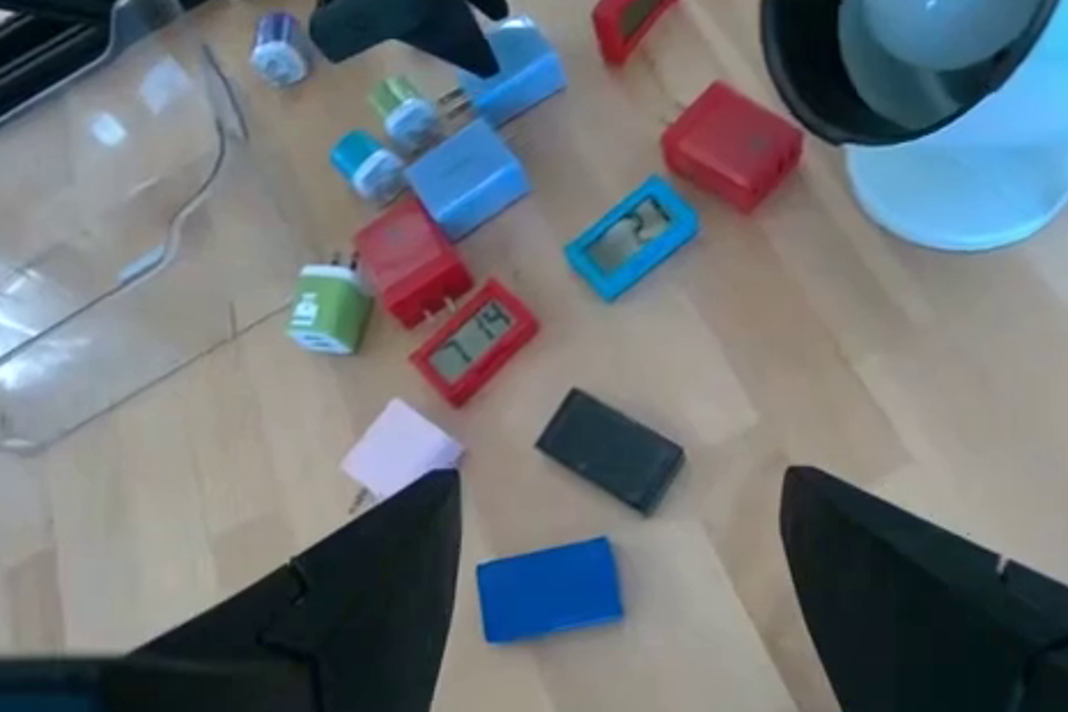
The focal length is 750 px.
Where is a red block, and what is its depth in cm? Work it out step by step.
Pixel: (733, 145)
Endpoints: (681, 117), (784, 178)
Size in pixels = sqrt((784 - 681)^2 + (178 - 117)^2) = 120 px
True size ≈ 6.1 cm
Distance from the camera = focal length * true size / size in pixels = 750 * 6.1 / 120 = 38.1 cm
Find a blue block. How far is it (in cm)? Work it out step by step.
Pixel: (550, 589)
Endpoints: (481, 605), (616, 577)
Size in pixels = sqrt((616 - 481)^2 + (605 - 577)^2) = 138 px
True size ≈ 6.2 cm
Distance from the camera = focal length * true size / size in pixels = 750 * 6.2 / 138 = 33.7 cm
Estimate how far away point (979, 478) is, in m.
0.314
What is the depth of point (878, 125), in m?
0.273
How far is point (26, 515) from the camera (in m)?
0.434
